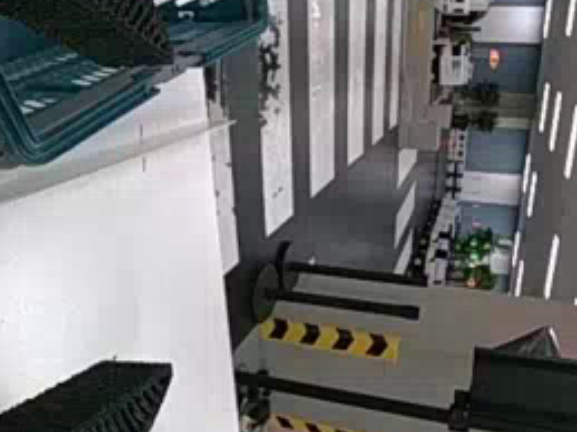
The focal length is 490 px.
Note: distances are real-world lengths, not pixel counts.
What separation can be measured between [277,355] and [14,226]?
256.6 centimetres

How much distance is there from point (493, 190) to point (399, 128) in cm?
893.8

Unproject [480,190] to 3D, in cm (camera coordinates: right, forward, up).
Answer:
(593.4, 1432.8, 79.7)

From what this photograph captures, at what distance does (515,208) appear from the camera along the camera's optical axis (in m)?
13.887

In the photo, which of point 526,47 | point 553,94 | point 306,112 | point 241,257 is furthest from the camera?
point 526,47

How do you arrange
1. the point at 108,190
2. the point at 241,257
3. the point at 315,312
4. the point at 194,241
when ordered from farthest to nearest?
the point at 315,312 → the point at 241,257 → the point at 194,241 → the point at 108,190

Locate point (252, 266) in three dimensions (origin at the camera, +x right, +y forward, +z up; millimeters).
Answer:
(-181, 2647, -269)

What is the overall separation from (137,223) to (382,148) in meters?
5.183

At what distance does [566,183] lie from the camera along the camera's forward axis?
7704 millimetres

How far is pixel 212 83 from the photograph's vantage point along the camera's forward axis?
2101mm

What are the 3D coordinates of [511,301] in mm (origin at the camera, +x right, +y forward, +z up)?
(1408, 2897, -546)

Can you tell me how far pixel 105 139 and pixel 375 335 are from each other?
7.503ft

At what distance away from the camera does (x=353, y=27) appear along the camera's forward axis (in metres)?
3.910

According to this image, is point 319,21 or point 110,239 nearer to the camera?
point 110,239

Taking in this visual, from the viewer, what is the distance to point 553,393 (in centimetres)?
156.8

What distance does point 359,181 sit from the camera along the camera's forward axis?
4.697 metres

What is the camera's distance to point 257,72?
96.88 inches

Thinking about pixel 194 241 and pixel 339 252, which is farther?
pixel 339 252

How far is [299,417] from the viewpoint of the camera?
289.6 centimetres

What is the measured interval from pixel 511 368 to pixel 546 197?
9.037 meters

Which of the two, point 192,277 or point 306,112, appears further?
point 306,112

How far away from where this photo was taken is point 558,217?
321.79 inches

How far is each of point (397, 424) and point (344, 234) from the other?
199.2 cm
